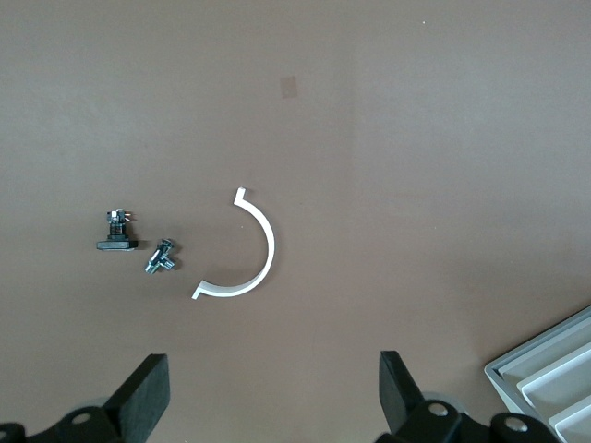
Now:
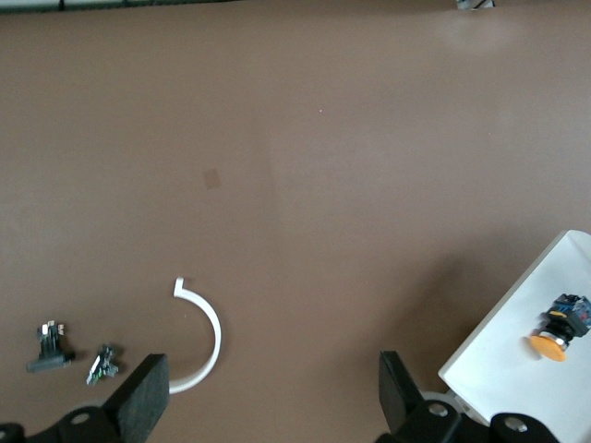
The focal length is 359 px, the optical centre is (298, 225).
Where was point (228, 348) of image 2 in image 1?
[279, 267]
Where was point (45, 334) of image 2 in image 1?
[114, 219]
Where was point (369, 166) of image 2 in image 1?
[468, 97]
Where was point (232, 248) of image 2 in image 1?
[299, 166]
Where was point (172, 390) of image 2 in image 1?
[220, 294]
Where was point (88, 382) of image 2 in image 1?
[146, 270]
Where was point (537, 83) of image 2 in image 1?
out of view
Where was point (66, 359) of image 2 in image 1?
[129, 246]
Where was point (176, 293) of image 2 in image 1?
[236, 203]
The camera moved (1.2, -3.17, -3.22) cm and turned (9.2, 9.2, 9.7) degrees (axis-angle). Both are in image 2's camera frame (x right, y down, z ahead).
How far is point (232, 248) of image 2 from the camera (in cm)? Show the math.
Match in image 1: (299, 166)
Lens distortion: small
With the camera's turn undone = (299, 166) rotated by (-9.2, -9.2, -9.7) degrees = (236, 229)
Shift in y = 229 - 248 = -19 px
Pixels from centre = 229 - 225 = 4 px
Depth = (focal length × move down - pixels from centre × move ahead) / shift = (359 × (-3.17) - 4 × (-3.22)) / (-19) = (-1138.03 - (-12.88)) / (-19) = -1125.15 / (-19) = 59.2 cm
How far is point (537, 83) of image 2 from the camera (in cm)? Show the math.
Match in image 1: out of view, so can't triangulate
Depth ≈ 67.6 cm
